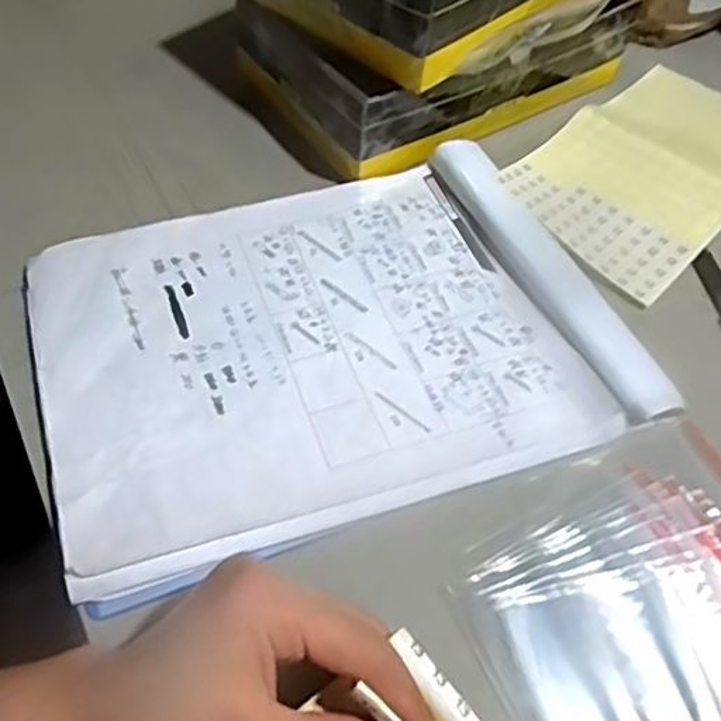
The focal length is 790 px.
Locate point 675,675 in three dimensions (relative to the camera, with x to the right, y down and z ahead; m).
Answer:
(0.130, 0.129, 0.382)

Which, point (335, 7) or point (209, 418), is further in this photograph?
point (335, 7)

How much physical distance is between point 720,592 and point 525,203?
0.785 ft

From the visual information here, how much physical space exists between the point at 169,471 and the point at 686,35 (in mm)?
553

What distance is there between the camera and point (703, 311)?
1.629ft

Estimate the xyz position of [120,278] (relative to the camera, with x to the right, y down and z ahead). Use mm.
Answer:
(-146, -51, 461)

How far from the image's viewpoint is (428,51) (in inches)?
17.94

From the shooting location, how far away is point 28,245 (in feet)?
1.56

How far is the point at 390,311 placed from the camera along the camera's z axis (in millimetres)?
470

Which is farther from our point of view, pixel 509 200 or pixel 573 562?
pixel 509 200

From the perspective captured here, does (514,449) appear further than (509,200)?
No

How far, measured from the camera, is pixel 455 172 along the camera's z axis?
0.52 metres

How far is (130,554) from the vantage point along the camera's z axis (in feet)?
1.21

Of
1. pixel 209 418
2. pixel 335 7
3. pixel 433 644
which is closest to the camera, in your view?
pixel 433 644

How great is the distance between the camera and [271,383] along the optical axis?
1.429 feet

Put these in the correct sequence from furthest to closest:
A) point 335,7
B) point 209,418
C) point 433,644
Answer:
point 335,7
point 209,418
point 433,644

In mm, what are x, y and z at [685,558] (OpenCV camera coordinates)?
(146, 86, 406)

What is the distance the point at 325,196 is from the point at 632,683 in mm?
312

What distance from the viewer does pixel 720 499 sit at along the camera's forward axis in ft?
1.40

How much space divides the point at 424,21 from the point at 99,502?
314 mm

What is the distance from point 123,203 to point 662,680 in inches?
15.29

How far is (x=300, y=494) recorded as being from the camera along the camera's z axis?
396 millimetres
